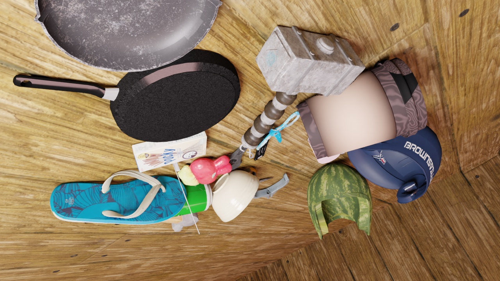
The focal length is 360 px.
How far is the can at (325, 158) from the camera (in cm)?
98.6
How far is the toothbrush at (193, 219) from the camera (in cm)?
79.0
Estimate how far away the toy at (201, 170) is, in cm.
87.8
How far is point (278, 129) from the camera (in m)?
0.827
